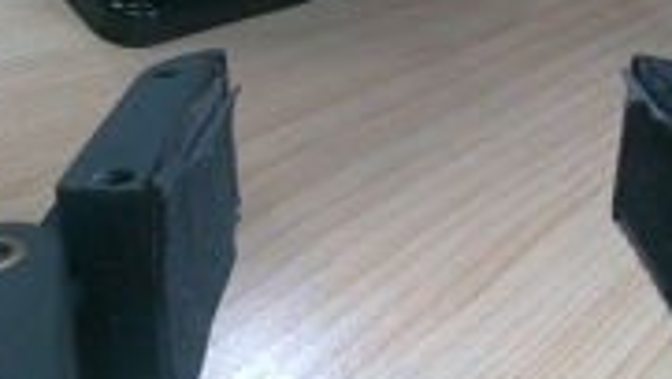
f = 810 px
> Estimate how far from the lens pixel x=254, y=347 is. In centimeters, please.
19.3 centimeters
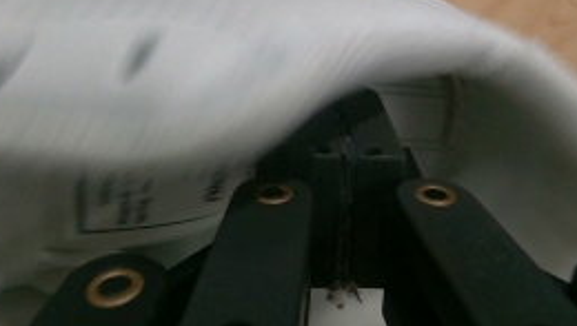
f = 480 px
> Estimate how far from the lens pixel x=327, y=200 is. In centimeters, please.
8.8 centimeters
